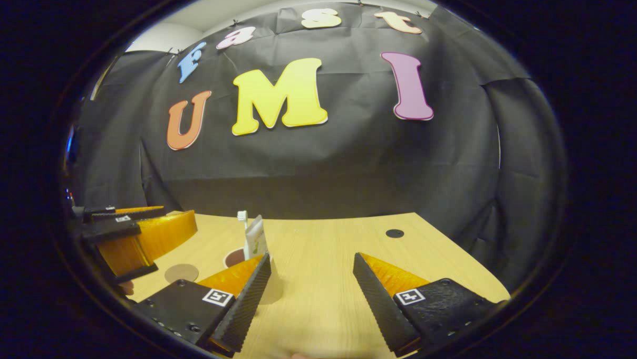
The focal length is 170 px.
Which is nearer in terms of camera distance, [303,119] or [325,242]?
[325,242]

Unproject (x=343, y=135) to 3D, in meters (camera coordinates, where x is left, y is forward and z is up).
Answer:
(-0.076, 0.492, 0.149)

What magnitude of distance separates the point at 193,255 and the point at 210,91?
70.8 cm

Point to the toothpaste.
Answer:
(255,239)

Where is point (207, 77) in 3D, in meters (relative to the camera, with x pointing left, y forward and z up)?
(0.513, 0.516, 0.551)

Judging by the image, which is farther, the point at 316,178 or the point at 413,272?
the point at 316,178

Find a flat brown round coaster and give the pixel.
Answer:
(182, 273)

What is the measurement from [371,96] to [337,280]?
54.7 centimetres

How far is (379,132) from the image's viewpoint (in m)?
0.470

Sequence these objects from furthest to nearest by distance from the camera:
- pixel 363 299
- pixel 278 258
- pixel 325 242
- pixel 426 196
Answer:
pixel 426 196
pixel 325 242
pixel 278 258
pixel 363 299

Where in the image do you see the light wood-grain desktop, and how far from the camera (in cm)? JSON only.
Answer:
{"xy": [322, 263], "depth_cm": 30.5}

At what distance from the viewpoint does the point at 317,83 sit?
47.5cm

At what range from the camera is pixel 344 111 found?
478 millimetres

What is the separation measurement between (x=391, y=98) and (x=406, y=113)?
6.7 centimetres

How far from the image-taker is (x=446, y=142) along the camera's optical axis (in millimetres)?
430

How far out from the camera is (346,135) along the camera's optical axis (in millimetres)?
490

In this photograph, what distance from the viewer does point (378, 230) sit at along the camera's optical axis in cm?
42.8

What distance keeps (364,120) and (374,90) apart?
0.125 m

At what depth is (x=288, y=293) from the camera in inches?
8.41

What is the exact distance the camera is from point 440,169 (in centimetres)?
45.8
